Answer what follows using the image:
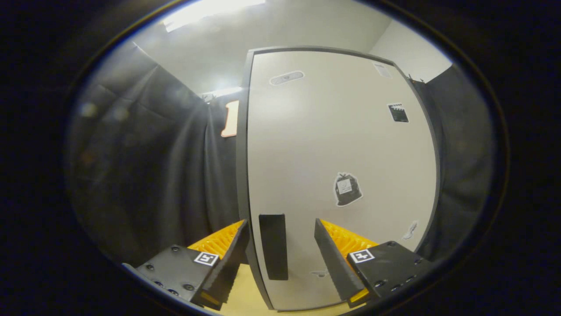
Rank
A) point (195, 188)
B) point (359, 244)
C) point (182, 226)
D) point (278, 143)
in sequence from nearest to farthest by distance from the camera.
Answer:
point (359, 244) → point (278, 143) → point (182, 226) → point (195, 188)

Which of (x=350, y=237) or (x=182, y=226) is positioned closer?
(x=350, y=237)

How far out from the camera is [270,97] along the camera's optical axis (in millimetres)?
189

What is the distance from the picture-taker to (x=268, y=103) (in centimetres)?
18.8

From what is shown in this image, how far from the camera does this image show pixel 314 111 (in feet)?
0.587

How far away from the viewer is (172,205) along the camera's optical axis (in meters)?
0.550

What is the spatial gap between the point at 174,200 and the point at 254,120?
2.379 ft

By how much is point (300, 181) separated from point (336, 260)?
11.4 cm

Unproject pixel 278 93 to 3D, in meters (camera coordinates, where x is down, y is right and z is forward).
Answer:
(-0.119, -0.008, 0.189)

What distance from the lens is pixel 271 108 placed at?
0.186m

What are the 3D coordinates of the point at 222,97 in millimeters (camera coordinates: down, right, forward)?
(-578, -468, 918)

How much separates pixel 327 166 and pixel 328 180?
1.9 cm

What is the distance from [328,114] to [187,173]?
84.1 cm

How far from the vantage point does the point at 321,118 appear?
17.6 cm

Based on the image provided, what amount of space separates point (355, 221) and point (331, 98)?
0.636 feet

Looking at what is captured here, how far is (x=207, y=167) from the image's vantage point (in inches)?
32.71

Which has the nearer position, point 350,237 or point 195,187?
point 350,237

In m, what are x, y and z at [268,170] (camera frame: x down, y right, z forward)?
(0.010, -0.019, 0.175)

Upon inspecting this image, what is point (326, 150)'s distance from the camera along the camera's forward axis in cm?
17.1

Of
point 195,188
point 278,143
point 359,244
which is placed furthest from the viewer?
point 195,188

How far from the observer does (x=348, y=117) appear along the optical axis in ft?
0.565

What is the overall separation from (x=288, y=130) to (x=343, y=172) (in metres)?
0.092
